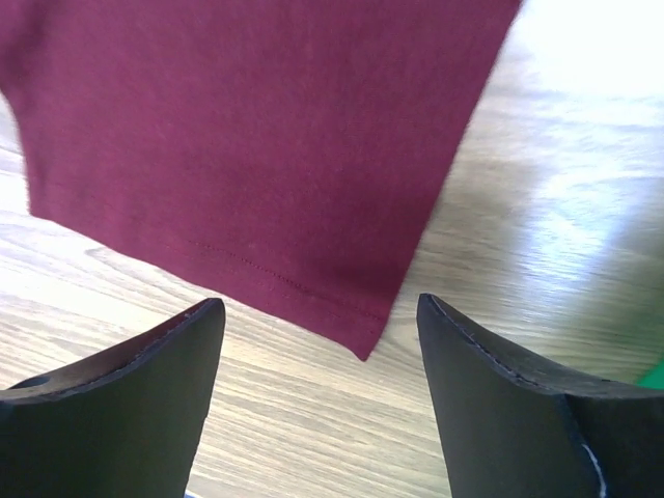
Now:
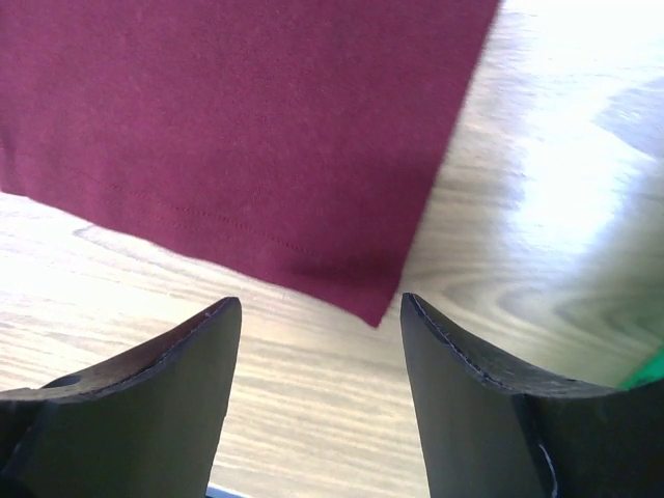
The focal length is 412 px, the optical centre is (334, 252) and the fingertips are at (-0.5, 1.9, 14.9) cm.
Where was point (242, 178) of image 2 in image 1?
[250, 218]
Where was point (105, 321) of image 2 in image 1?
[106, 332]
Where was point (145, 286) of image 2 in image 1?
[147, 306]
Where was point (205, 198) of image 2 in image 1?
[216, 234]
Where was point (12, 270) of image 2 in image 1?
[26, 279]
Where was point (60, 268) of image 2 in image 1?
[70, 282]
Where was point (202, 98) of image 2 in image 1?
[218, 145]
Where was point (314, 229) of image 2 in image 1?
[312, 269]
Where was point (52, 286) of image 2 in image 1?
[60, 297]
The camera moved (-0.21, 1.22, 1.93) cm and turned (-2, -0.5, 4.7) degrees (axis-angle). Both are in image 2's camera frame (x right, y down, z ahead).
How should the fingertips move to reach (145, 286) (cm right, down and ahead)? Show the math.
Match in image 1: (147, 306)
Lens distortion: small
Corrected for the turn = (147, 306) rotated by (2, 0.5, -4.7) degrees = (157, 306)
Disparity in y = 306 - 286 = 20 px
Pixels from centre = 306 - 252 = 54 px
Depth = (focal length * move down - pixels from centre * move ahead) / disparity = (412 * 1.22 - 54 * 1.93) / 20 = (502.64 - 104.22) / 20 = 398.42 / 20 = 19.9 cm
Right of the camera = (x - centre x) * depth / focal length = (145 - 334) * 19.9 / 412 = -9.1 cm
Down from the camera = (y - centre y) * depth / focal length = (286 - 252) * 19.9 / 412 = 1.6 cm
Offset = (right, down, depth) - fingertips = (-9.1, 1.6, 19.9) - (-0.5, 1.9, 14.9) = (-8.6, -0.3, 5.0) cm
Would the fingertips close on that exact spot? no
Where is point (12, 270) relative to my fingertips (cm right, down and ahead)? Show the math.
Match in image 1: (26, 279)
Lens distortion: small
Corrected for the turn = (26, 279) rotated by (2, 0.5, -4.7) degrees = (35, 289)
Disparity in x = 35 - 12 = 23 px
Pixels from centre = 35 - 334 = -299 px
Depth = (focal length * move right - pixels from centre * move ahead) / disparity = (412 * (-0.21) - (-299) * 1.93) / 23 = (-86.52 - (-577.07)) / 23 = 490.55 / 23 = 21.3 cm
Right of the camera: about -16.9 cm
Down from the camera: about 1.0 cm
Offset = (right, down, depth) - fingertips = (-16.9, 1.0, 21.3) - (-0.5, 1.9, 14.9) = (-16.4, -0.9, 6.4) cm
Would the fingertips close on that exact spot? no
